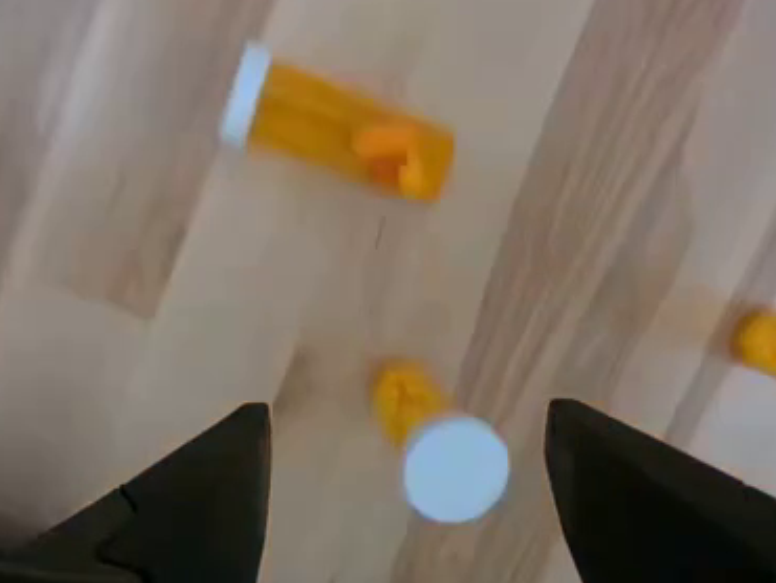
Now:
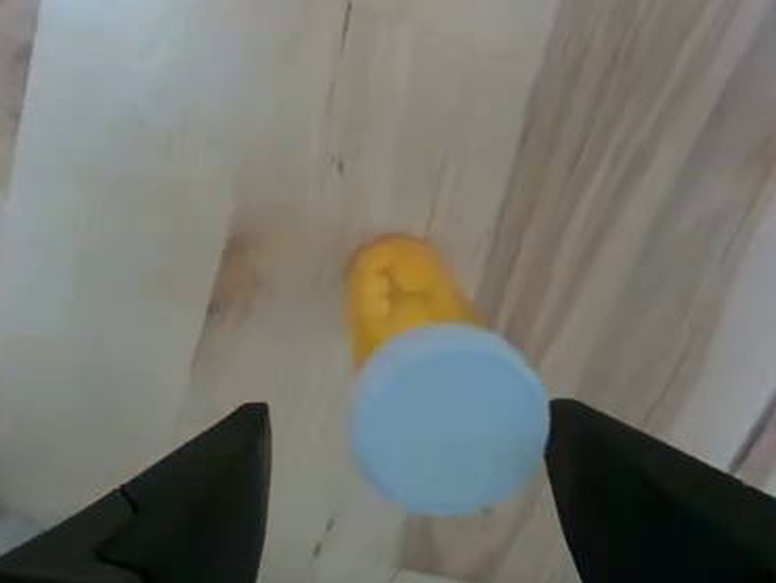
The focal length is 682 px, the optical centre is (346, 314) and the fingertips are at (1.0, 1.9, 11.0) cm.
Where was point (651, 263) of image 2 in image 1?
[561, 384]
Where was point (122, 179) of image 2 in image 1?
[230, 317]
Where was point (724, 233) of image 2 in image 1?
[606, 368]
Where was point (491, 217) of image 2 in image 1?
[464, 350]
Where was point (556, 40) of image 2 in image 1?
[506, 243]
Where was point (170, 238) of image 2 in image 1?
[255, 357]
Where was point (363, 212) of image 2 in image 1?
[383, 344]
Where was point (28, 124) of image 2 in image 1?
[174, 280]
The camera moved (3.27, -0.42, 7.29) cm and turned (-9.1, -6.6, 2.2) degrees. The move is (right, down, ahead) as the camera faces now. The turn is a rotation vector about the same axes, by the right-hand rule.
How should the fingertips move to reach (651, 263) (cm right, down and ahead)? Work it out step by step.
In image 1: (561, 384)
Lens distortion: small
With the camera's turn undone = (561, 384) rotated by (9.1, 6.6, -2.2) degrees = (651, 266)
Parallax in y = 266 - 263 = 3 px, too small to triangulate
Estimated depth ≈ 15.0 cm
Right of the camera = (x - centre x) * depth / focal length = (651 - 346) * 15.0 / 682 = 6.7 cm
Down from the camera = (y - centre y) * depth / focal length = (263 - 314) * 15.0 / 682 = -1.1 cm
From the fingertips = (right, down, depth) - fingertips = (6.7, -1.1, 15.0) - (1.0, 1.9, 11.0) = (5.7, -3.0, 4.0) cm
Would closing now pinch that exact spot? no
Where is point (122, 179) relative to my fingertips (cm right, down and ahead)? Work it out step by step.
In image 1: (230, 317)
Lens distortion: small
With the camera's turn undone = (230, 317) rotated by (9.1, 6.6, -2.2) degrees = (307, 211)
Parallax in x = 307 - 122 = 185 px
Pixels from centre = 307 - 346 = -39 px
Depth = (focal length * move right - pixels from centre * move ahead) / parallax = (682 * 3.27 - (-39) * 7.29) / 185 = (2230.14 - (-284.31)) / 185 = 2514.45 / 185 = 13.6 cm
Right of the camera = (x - centre x) * depth / focal length = (122 - 346) * 13.6 / 682 = -4.5 cm
Down from the camera = (y - centre y) * depth / focal length = (179 - 314) * 13.6 / 682 = -2.7 cm
From the fingertips = (right, down, depth) - fingertips = (-4.5, -2.7, 13.6) - (1.0, 1.9, 11.0) = (-5.5, -4.6, 2.6) cm
Would closing now pinch that exact spot? no
